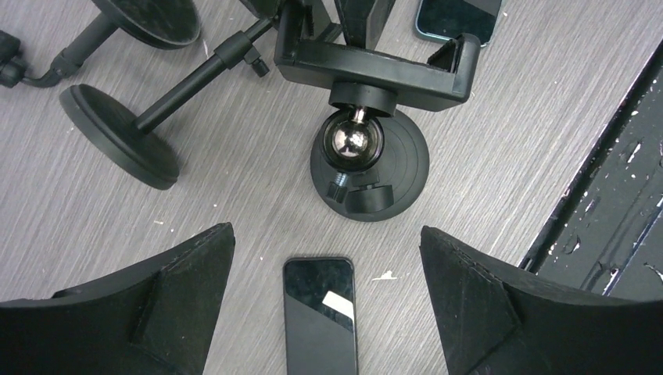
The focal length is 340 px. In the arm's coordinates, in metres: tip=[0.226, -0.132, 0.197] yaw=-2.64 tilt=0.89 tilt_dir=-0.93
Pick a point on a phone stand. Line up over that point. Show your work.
Phone stand: pixel (162, 23)
Going straight down, the gripper lands at: (357, 208)
Gap right in the picture ~ -0.169 m
Gap up in the picture ~ 0.166 m
Picture right, in the arm's axes = (cos(yaw), sin(yaw)) = (cos(-2.64), sin(-2.64)) = (-0.877, -0.481)
Picture up, in the arm's axes = (-sin(yaw), cos(yaw)) = (0.481, -0.877)
Move = gap right * picture right + gap up * picture up = -0.169 * (-0.877, -0.481) + 0.166 * (0.481, -0.877) = (0.228, -0.064) m
Goal = tip + move = (0.226, -0.132) + (0.228, -0.064) = (0.454, -0.196) m
Distance to move = sqrt(0.228**2 + (-0.064)**2) = 0.237 m
Lined up before moving (within 0.02 m)? 0.237 >= 0.02, so no
